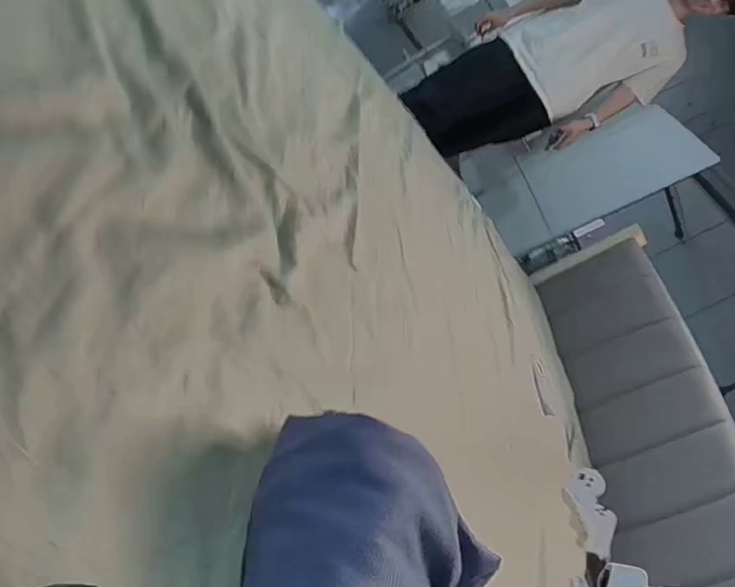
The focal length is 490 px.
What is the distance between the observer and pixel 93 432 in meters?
0.161

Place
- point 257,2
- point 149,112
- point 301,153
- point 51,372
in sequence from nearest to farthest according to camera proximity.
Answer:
point 51,372
point 149,112
point 301,153
point 257,2

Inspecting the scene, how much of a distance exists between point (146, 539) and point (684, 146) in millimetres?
3633

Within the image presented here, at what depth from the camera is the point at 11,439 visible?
5.18 inches

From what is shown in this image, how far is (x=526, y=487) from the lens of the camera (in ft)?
1.902

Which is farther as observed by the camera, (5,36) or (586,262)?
(586,262)

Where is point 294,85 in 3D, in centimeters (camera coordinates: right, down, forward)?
(-8.1, -23.3, 52.2)

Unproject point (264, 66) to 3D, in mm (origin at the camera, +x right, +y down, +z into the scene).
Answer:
(-105, -236, 475)

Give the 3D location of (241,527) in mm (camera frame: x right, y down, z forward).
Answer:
(-57, 103, 199)

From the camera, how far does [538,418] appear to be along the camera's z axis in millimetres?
795

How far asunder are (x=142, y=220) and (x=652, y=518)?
3.496 ft

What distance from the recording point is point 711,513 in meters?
0.780

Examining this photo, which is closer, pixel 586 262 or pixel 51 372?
pixel 51 372

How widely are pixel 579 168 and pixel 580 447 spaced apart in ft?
9.537

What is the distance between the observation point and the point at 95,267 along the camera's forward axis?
197 millimetres

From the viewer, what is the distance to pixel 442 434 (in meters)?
0.431

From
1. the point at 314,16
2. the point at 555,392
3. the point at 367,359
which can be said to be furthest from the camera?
the point at 555,392

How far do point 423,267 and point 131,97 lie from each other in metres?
0.404

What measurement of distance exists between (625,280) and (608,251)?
0.137 metres

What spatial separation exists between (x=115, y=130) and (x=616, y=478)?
110.8 cm

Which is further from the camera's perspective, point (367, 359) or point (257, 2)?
point (257, 2)

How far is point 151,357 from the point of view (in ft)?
0.664

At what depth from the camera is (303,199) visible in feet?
1.332
